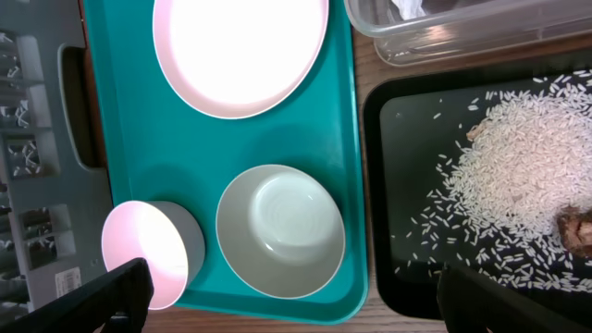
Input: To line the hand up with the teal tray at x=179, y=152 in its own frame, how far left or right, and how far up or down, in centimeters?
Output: 13.2 centimeters to the left, 5.8 centimeters down
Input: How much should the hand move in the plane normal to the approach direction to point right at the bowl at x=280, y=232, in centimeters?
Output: 1.4 centimeters to the left, 11.9 centimeters down
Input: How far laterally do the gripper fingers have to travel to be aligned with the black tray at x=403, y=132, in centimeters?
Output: 9.5 centimeters to the right
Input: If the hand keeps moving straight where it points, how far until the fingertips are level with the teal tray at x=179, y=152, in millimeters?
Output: 248 millimeters
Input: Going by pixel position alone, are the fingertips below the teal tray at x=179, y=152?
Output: yes
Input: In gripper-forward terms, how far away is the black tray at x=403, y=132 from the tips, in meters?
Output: 0.177 meters
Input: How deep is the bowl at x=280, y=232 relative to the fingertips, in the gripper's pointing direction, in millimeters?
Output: 179 millimeters
